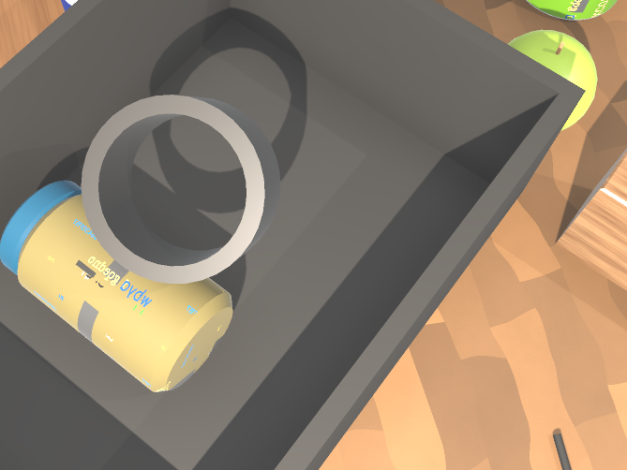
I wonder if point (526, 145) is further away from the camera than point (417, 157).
no

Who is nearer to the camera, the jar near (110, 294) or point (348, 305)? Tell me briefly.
Looks like the jar near (110, 294).

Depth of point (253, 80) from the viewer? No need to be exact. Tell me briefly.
0.58 m, roughly.

